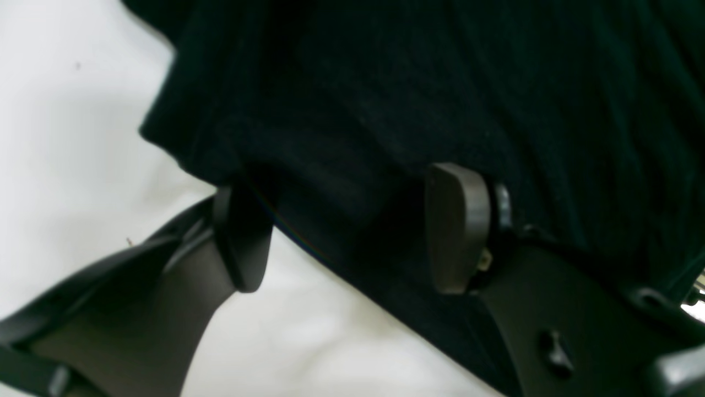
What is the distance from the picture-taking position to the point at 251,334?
133 mm

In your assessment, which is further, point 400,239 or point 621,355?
point 400,239

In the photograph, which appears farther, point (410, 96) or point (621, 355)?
point (410, 96)

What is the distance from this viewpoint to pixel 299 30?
108 mm

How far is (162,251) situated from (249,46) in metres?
0.077

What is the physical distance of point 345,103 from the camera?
0.117 m

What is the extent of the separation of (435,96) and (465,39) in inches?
0.98

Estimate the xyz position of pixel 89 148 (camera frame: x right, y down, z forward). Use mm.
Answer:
(-97, -19, 107)

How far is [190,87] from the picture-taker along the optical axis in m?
0.104

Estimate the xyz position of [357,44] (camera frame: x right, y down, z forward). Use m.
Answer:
(0.000, -0.059, 0.113)

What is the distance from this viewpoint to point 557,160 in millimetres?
138

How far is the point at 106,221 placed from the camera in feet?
0.378

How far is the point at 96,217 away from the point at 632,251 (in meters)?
0.240

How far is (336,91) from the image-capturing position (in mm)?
115

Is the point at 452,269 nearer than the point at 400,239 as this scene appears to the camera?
Yes

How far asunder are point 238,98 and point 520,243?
0.103 metres

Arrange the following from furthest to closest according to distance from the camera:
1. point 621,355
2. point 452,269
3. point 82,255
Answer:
1. point 82,255
2. point 452,269
3. point 621,355

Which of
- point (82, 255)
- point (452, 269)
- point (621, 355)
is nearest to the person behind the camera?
point (621, 355)

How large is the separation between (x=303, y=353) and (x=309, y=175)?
8.3cm

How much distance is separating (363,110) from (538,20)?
0.084 meters

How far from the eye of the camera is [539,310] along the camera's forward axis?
2.62 inches

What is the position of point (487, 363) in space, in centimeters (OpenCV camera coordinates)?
(6.7, 8.4, 15.5)

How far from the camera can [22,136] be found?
0.105 meters
